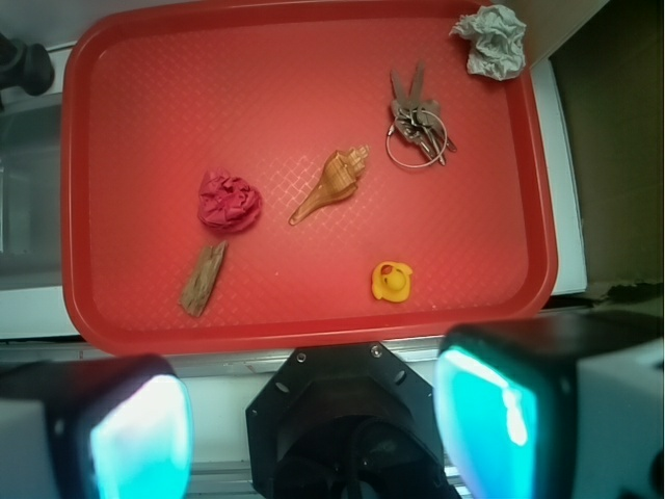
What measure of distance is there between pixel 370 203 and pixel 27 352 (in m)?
0.318

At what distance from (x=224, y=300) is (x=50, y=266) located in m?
0.153

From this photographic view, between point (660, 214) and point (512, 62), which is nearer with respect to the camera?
point (660, 214)

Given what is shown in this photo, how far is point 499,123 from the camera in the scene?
0.300 metres

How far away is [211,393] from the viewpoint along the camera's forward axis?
272 mm

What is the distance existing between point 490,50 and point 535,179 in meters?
0.119

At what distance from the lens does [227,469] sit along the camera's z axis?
267 millimetres

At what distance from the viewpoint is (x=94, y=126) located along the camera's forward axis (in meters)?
0.281

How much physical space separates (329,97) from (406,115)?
0.223 feet

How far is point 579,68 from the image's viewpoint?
279 millimetres

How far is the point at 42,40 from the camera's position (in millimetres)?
281

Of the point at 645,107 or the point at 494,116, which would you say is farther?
the point at 494,116

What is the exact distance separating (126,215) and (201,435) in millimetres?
189

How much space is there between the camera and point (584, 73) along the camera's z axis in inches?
10.83

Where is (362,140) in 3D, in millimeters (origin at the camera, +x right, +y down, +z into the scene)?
(40, -97, 291)

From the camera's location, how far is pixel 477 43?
284 millimetres

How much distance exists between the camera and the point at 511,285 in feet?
0.952

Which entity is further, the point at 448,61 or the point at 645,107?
the point at 448,61

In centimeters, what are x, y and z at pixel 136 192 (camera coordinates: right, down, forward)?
(-14.8, -5.1, 27.9)

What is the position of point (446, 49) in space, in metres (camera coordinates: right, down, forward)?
(0.119, -0.187, 0.301)

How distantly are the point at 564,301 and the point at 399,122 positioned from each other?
219 mm
